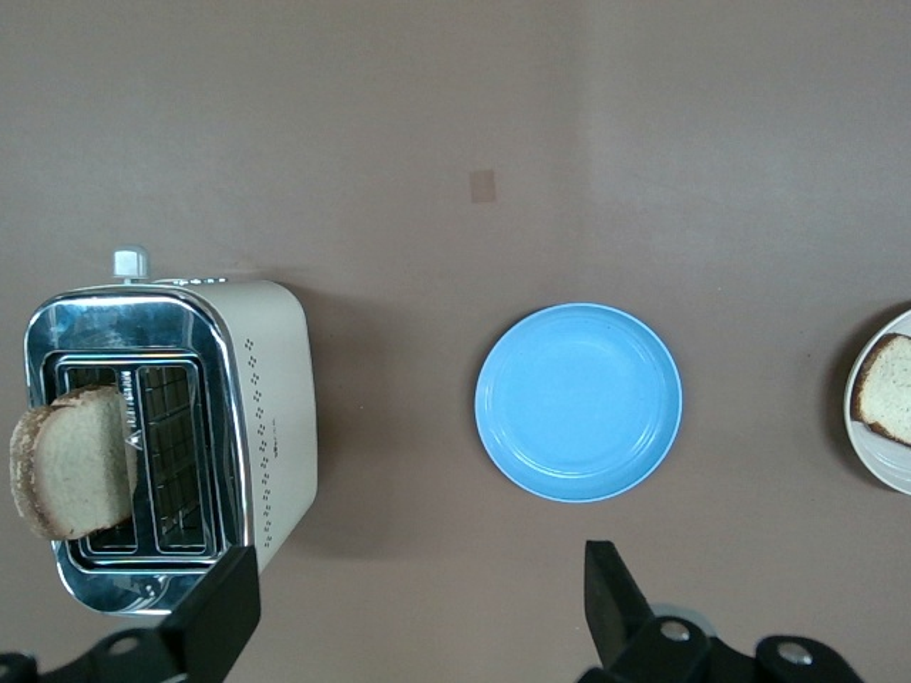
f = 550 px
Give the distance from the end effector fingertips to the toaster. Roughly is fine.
0.28 meters

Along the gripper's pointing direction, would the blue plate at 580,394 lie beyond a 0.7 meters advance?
no

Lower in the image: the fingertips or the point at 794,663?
the point at 794,663

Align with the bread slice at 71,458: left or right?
left

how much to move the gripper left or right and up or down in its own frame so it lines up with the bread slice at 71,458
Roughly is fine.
0.25 meters to the left, 0.03 meters down

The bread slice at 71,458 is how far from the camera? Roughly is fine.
0.37 meters

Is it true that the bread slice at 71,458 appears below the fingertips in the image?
no

